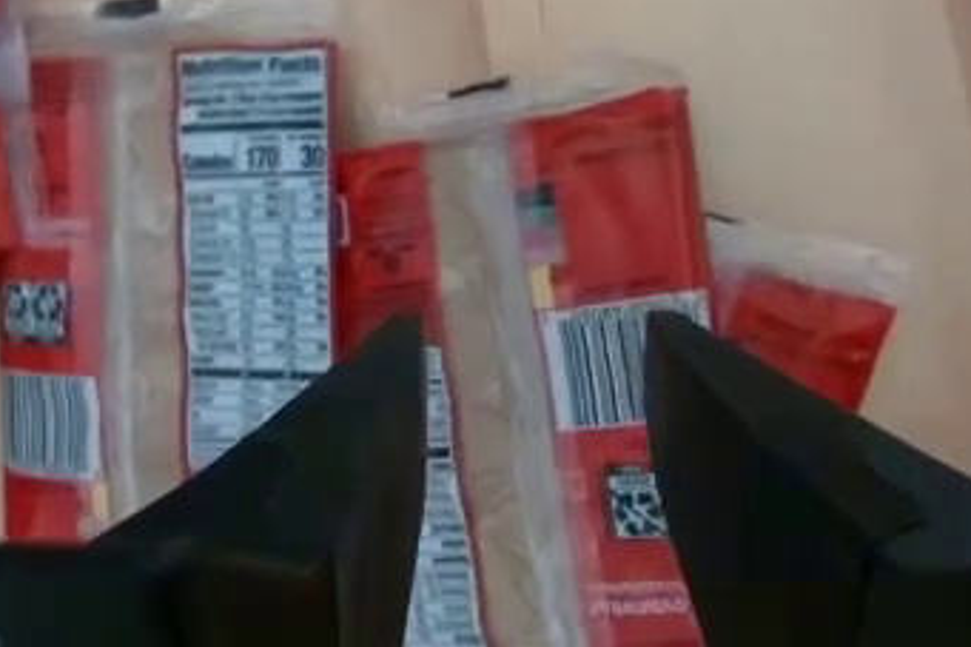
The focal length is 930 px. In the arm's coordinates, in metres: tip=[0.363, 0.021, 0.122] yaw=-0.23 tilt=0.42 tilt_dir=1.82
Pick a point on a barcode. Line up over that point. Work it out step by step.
Barcode: pixel (605, 366)
Where the gripper would land: (591, 277)
Error right in the image: about 0.003 m
Error up in the image: about -0.020 m
Image right, in the arm's axes = (cos(yaw), sin(yaw)) = (cos(-0.23), sin(-0.23)) = (0.974, -0.228)
Image up, in the arm's axes = (-sin(yaw), cos(yaw)) = (0.228, 0.974)
Move = error right * image right + error up * image up = 0.003 * (0.974, -0.228) + (-0.020) * (0.228, 0.974) = (-0.002, -0.020) m
Goal = tip + move = (0.363, 0.021) + (-0.002, -0.020) = (0.361, 0.001) m
Length of the move = sqrt((-0.002)^2 + (-0.020)^2) = 0.02010 m
Lined up already (within 0.02 m)? 0.02010 >= 0.02, so no
